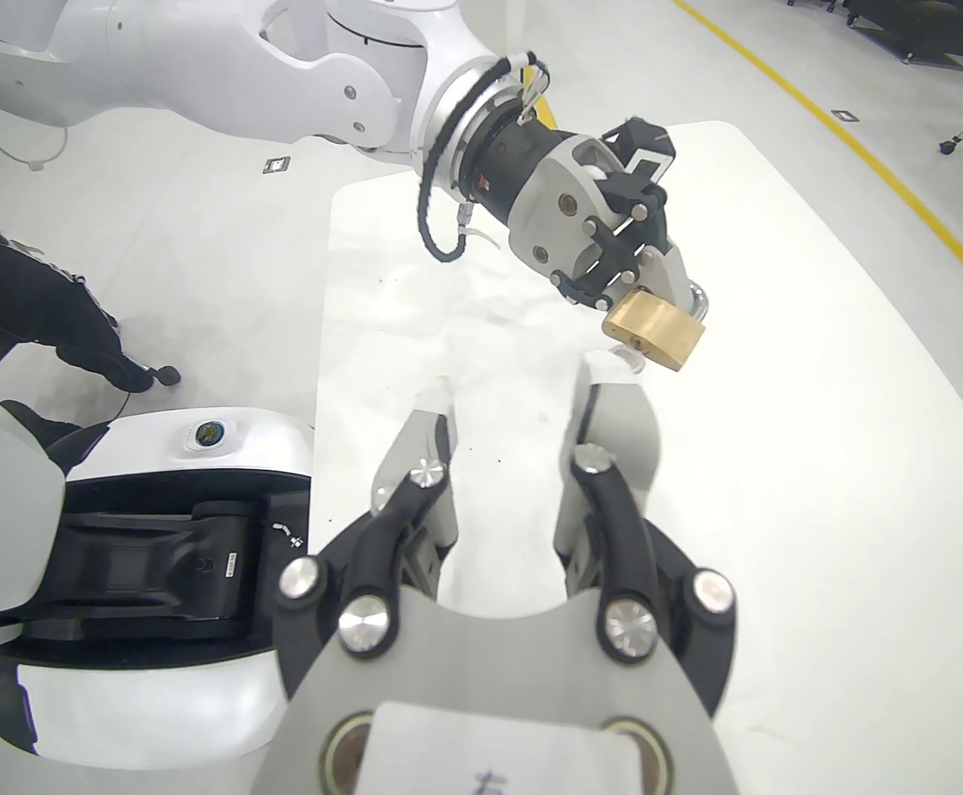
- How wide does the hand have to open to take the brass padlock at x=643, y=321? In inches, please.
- It's about 1.2 in across.
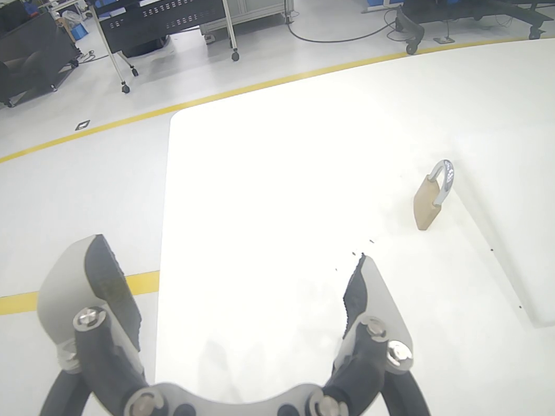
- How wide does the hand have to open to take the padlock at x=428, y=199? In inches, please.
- It's about 1.1 in across.
